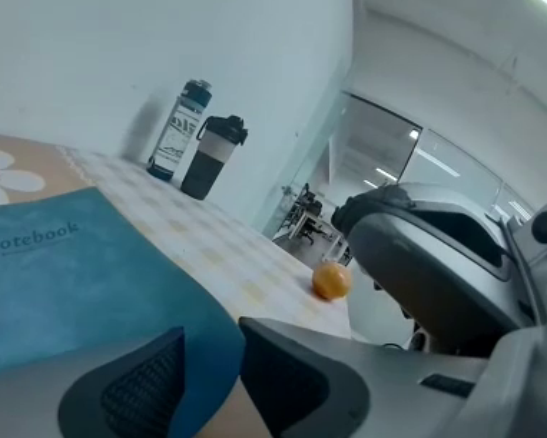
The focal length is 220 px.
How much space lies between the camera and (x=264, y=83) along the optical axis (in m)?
0.81

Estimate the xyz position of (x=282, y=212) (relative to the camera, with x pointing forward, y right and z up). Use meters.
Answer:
(2.052, 0.089, 0.060)

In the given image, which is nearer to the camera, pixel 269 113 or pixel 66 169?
pixel 66 169

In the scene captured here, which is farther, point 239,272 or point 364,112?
point 364,112

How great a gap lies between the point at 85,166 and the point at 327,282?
47.5cm

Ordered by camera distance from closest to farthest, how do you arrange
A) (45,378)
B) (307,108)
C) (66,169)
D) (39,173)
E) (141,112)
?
(45,378), (39,173), (66,169), (141,112), (307,108)

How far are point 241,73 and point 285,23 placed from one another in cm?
32.4

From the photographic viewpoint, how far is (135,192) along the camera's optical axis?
312mm

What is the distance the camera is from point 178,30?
36.7cm

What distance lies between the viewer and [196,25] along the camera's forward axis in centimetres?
39.9

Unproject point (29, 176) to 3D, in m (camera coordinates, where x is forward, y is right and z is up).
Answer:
(0.150, -0.290, 0.052)

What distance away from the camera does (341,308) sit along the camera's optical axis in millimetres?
404

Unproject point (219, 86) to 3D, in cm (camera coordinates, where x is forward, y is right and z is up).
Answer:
(59.9, -15.1, 42.3)

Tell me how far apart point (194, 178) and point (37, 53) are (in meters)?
0.40

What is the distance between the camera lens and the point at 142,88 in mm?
381

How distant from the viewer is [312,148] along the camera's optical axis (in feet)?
6.16

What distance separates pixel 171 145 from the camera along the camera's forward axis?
44.3 centimetres

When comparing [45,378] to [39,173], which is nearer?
[45,378]

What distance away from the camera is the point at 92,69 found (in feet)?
0.85

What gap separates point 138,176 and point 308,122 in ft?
4.58

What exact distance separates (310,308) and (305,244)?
3727 mm

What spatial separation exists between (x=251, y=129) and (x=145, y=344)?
955 mm

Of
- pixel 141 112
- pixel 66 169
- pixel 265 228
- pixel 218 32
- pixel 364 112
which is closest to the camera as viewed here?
pixel 66 169
